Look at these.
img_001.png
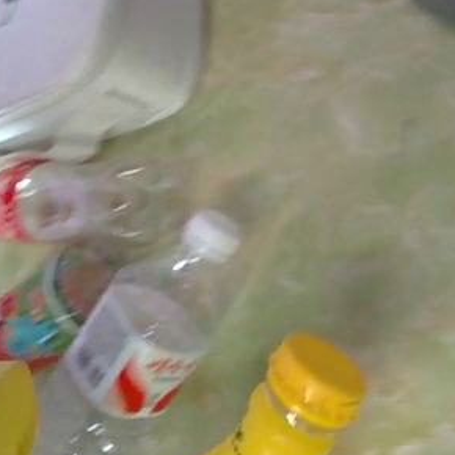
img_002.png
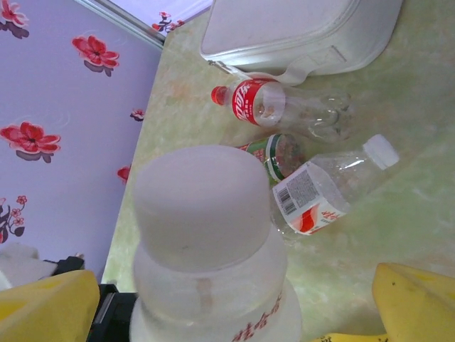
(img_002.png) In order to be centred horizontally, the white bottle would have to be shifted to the left.
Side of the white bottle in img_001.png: left.
